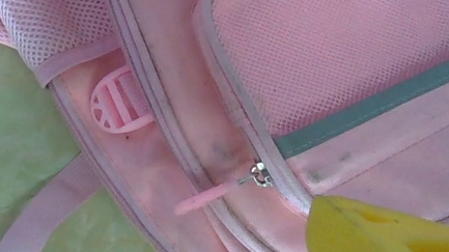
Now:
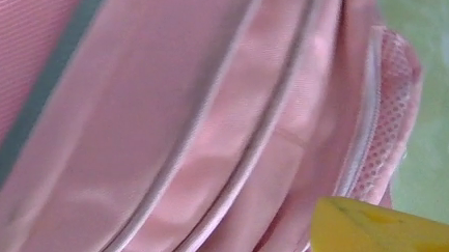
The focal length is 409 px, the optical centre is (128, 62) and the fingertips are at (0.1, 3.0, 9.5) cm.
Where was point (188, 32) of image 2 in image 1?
out of view
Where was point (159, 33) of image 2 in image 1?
out of view
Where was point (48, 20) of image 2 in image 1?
[406, 54]
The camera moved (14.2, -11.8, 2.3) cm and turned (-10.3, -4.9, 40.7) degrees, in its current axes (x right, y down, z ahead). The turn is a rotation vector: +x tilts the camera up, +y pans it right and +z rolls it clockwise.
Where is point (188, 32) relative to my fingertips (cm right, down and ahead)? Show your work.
Match in image 1: out of view, so can't triangulate
Depth ≈ 15.6 cm
Right of the camera = (x - centre x) · depth / focal length = (188 - 128) · 15.6 / 409 = 2.3 cm
Down from the camera = (y - centre y) · depth / focal length = (32 - 62) · 15.6 / 409 = -1.1 cm
Offset = (right, down, depth) - fingertips = (2.3, -1.1, 15.6) - (0.1, 3.0, 9.5) = (2.2, -4.1, 6.1) cm
Between the fingers? no
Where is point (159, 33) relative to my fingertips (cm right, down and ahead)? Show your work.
Match in image 1: out of view, so can't triangulate
Depth ≈ 15.5 cm
Right of the camera = (x - centre x) · depth / focal length = (159 - 128) · 15.5 / 409 = 1.2 cm
Down from the camera = (y - centre y) · depth / focal length = (33 - 62) · 15.5 / 409 = -1.1 cm
Offset = (right, down, depth) - fingertips = (1.2, -1.1, 15.5) - (0.1, 3.0, 9.5) = (1.1, -4.1, 6.0) cm
Between the fingers? no
